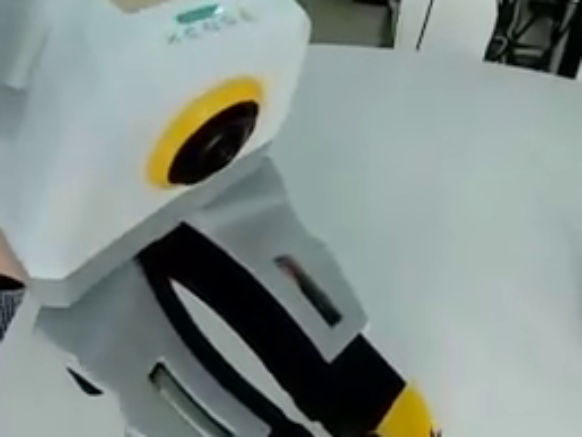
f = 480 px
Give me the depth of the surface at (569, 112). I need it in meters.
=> 0.400
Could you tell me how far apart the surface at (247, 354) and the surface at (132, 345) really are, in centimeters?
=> 10.3
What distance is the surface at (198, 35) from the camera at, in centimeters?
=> 7.3
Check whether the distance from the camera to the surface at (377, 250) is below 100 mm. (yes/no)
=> no
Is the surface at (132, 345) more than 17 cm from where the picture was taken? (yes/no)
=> no
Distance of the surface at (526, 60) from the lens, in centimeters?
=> 220.3
